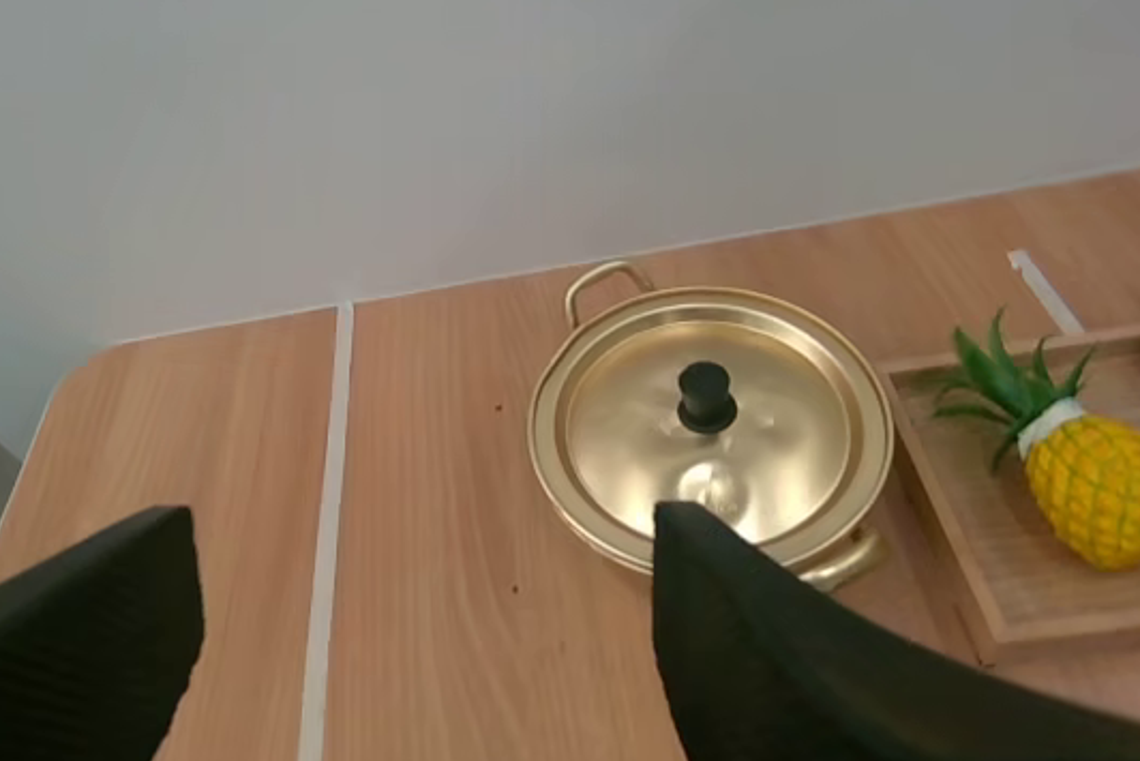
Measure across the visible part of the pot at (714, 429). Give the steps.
True span ~ 17.0 cm
Edge pixels: (530, 406), (892, 441)
Apparent span = sqrt((892 - 530)**2 + (441 - 406)**2) = 364 px
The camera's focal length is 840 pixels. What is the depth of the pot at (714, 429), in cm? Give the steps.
Depth = focal length * true span / apparent span = 840 * 17.0 / 364 = 39.2 cm
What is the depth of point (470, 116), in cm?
50.6
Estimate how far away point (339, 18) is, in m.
0.45
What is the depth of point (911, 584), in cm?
40.3
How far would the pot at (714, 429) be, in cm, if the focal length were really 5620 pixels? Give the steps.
Depth = focal length * true span / apparent span = 5620 * 17.0 / 364 = 262.5 cm
